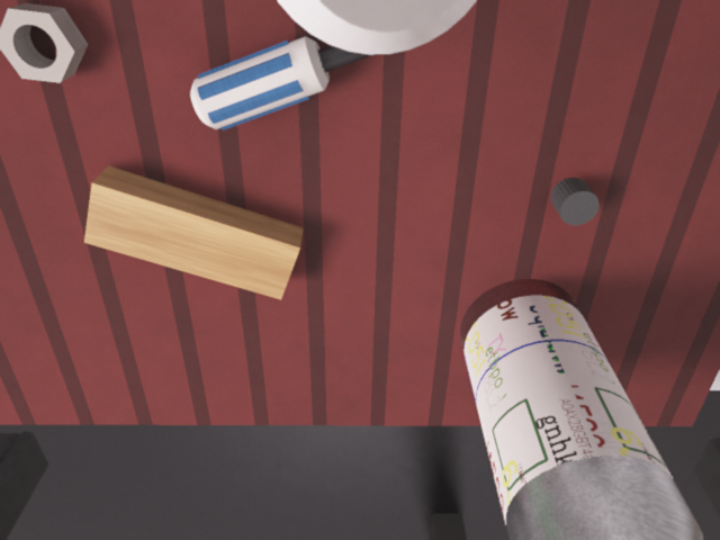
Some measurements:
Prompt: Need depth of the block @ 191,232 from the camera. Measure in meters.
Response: about 0.256 m

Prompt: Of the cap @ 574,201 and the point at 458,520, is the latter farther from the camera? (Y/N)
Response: Y

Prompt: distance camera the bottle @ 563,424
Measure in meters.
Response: about 0.215 m

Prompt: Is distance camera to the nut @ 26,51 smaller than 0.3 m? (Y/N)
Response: Y

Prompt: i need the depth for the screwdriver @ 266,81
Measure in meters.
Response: about 0.218 m

